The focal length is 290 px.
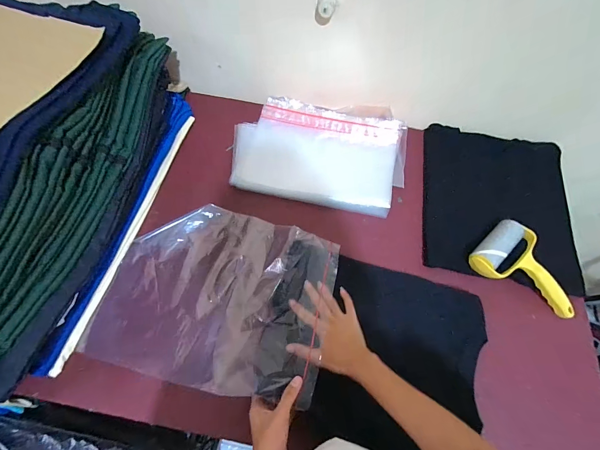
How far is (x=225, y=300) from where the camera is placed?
1.539 feet

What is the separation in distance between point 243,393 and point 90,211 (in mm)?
336

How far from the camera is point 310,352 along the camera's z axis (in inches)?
15.98

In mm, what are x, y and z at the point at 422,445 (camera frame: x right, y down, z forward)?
(144, 260, 337)

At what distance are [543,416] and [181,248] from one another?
0.676 m

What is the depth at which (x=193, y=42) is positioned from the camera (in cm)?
60.1

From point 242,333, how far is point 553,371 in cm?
52.0

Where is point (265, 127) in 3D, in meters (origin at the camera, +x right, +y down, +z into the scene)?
(-0.075, -0.211, 0.618)

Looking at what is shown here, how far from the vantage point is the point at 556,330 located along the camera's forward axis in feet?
1.596

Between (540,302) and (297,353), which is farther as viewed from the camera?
(540,302)

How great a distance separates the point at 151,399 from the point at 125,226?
27.9 centimetres

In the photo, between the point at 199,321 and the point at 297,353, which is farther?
the point at 199,321

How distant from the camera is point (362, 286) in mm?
494

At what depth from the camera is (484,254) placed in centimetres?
48.1

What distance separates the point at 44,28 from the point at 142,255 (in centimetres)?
47.5

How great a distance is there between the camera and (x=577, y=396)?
45.5 cm

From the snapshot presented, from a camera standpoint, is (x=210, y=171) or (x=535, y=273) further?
(x=210, y=171)

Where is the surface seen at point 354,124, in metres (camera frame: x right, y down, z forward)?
(0.119, -0.220, 0.623)

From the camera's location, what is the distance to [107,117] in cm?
43.7

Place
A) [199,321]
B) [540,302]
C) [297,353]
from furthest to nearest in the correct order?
[540,302], [199,321], [297,353]

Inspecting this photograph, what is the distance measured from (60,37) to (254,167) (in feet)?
1.524

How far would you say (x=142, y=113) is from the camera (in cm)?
48.3

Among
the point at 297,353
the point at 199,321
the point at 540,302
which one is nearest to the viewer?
the point at 297,353
